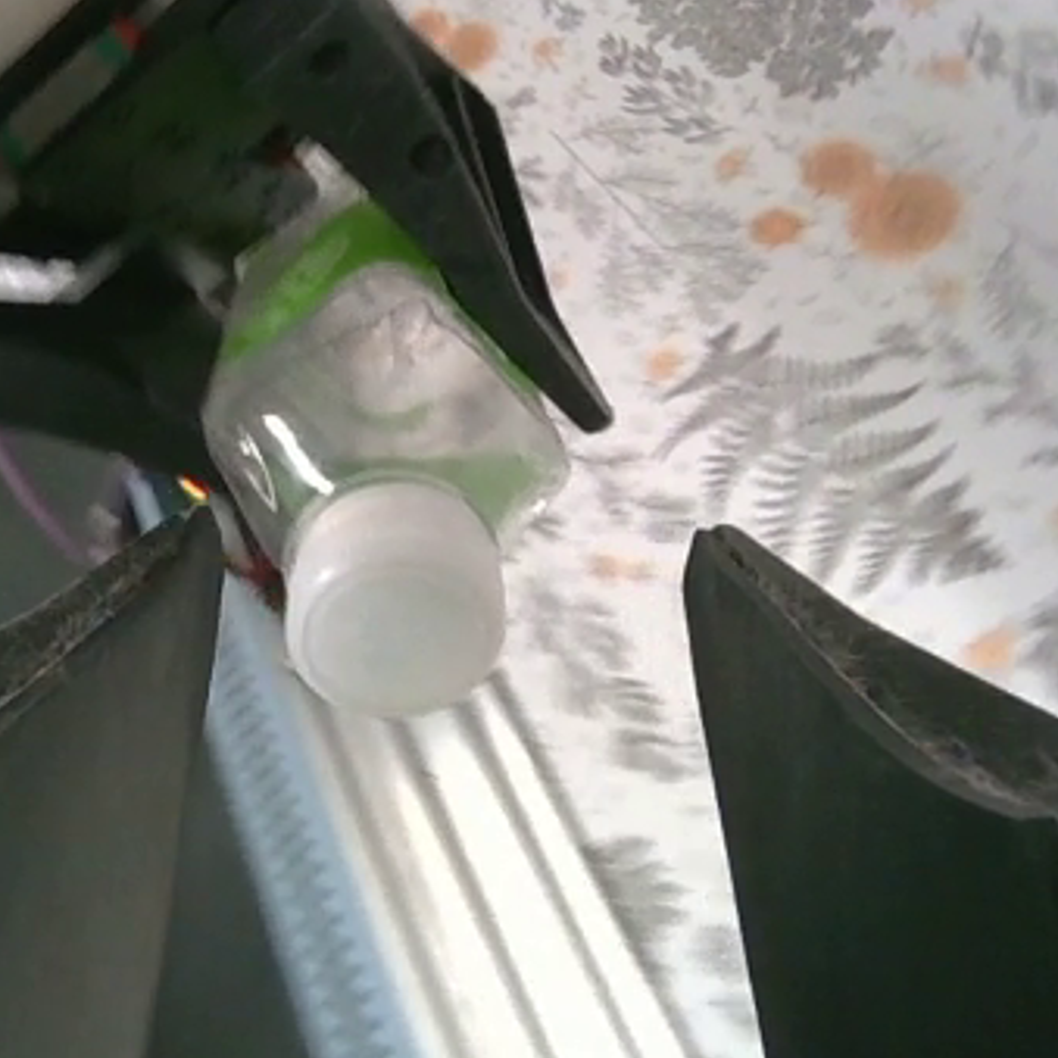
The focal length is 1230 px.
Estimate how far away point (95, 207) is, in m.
0.22
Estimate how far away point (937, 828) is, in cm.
7.0
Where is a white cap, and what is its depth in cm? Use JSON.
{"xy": [391, 582], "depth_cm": 17.7}
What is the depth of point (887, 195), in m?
0.54
